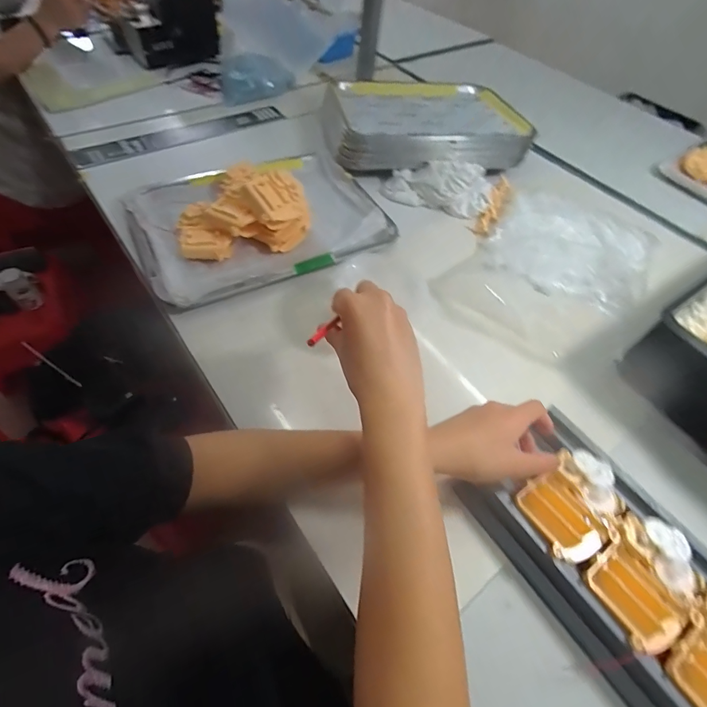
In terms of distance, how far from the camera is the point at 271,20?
0.898 m

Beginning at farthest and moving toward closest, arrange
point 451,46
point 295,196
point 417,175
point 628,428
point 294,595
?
point 451,46, point 417,175, point 295,196, point 628,428, point 294,595

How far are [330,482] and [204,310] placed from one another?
0.278 meters

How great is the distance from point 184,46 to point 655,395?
1144mm

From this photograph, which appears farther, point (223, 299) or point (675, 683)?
point (223, 299)

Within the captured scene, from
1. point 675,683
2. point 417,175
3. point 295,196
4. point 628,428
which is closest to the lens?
point 675,683

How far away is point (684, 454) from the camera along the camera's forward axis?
464mm

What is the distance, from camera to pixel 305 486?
1.112ft

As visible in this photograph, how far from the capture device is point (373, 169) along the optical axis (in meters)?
0.675

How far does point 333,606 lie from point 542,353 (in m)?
0.386

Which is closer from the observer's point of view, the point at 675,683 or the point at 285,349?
the point at 675,683

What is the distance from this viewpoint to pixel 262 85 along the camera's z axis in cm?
84.0

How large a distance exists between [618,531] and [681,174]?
809 millimetres

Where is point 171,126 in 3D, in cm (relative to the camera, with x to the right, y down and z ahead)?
(-35.4, -43.9, 73.9)

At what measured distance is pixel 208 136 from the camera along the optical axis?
742mm

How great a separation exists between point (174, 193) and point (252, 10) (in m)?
0.595

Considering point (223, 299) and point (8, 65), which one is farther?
point (8, 65)

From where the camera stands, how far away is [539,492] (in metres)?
0.359

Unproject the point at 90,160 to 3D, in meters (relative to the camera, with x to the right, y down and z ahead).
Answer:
(-0.455, -0.332, 0.655)

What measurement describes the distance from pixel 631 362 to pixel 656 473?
0.128 meters

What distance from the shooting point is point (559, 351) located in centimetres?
51.1

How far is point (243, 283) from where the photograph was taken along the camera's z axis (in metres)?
0.498

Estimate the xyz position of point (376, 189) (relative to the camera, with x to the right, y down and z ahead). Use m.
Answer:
(0.040, -0.296, 0.700)
